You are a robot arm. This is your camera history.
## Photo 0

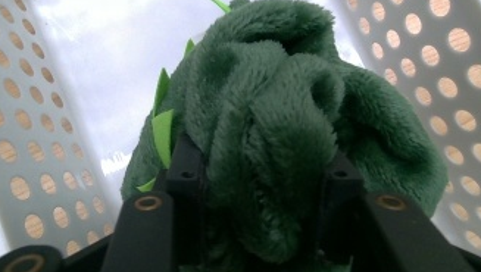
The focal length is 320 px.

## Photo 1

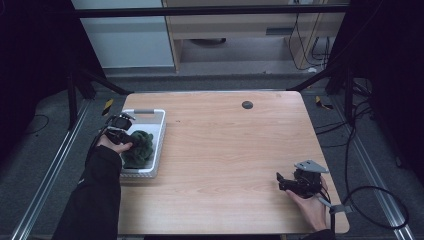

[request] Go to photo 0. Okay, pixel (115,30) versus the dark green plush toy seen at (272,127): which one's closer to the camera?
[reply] Comparing pixel (115,30) and the dark green plush toy seen at (272,127), the smaller distance from the camera belongs to the dark green plush toy seen at (272,127).
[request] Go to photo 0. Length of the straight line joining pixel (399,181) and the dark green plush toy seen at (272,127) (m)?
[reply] The segment joining pixel (399,181) and the dark green plush toy seen at (272,127) has a length of 0.050 m.
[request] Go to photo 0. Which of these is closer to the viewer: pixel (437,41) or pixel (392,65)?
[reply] Comparing pixel (437,41) with pixel (392,65), the nearer to the camera is pixel (437,41).
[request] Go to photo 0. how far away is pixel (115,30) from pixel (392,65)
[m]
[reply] In the real scene, pixel (392,65) and pixel (115,30) are separated by 0.144 m, point to point.
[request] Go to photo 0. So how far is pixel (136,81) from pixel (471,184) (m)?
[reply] The 3D distance between pixel (136,81) and pixel (471,184) comes to 0.164 m.
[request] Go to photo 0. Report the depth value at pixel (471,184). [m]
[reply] Relative to the camera, pixel (471,184) sits at a depth of 0.141 m.
